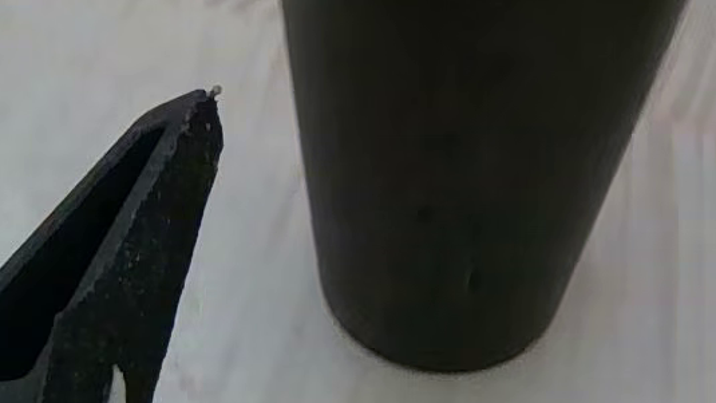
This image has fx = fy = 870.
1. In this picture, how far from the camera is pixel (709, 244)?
0.24 metres
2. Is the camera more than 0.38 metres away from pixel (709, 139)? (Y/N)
N
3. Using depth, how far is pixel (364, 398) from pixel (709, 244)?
0.11 metres
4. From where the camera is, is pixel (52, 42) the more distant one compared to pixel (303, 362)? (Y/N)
Y
